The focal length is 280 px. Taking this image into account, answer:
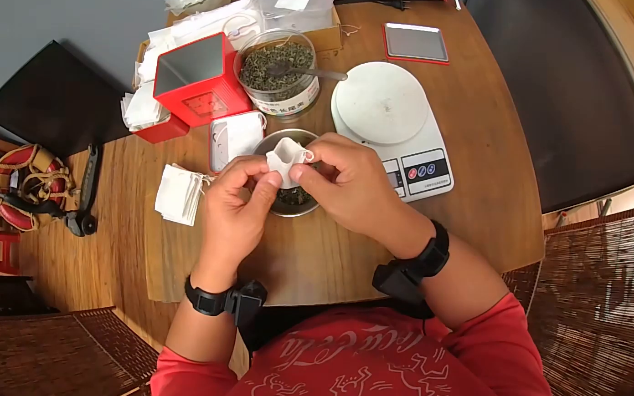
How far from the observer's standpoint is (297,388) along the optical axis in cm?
29.4

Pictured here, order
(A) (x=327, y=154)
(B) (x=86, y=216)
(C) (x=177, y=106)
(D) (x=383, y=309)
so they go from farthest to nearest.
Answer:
(B) (x=86, y=216)
(D) (x=383, y=309)
(C) (x=177, y=106)
(A) (x=327, y=154)

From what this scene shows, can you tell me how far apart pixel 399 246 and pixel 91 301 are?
1666 mm

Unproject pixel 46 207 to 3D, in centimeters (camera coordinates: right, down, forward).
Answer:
(-135.7, 7.2, 92.6)

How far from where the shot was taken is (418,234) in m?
0.28

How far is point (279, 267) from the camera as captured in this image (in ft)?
1.30

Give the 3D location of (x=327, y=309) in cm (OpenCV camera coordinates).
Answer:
(2.6, 21.1, 50.3)

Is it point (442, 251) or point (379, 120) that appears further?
point (379, 120)

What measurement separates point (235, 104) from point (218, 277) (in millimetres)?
270

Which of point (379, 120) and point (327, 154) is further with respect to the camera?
point (379, 120)

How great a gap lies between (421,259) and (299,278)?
0.590 feet

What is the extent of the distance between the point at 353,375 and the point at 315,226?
0.21 m

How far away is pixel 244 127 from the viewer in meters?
0.43

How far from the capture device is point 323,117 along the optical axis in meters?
0.43

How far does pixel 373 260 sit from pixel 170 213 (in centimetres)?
31.8

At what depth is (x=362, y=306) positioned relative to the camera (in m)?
0.50

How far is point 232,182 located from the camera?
27.9 centimetres

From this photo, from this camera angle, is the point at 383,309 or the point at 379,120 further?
the point at 383,309

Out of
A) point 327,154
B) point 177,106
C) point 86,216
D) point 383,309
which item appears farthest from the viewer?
point 86,216

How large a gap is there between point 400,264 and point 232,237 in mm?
184

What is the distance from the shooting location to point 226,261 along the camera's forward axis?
0.949 ft

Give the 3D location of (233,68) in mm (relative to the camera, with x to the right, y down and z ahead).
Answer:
(-115, -187, 359)

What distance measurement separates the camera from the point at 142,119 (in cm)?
35.7
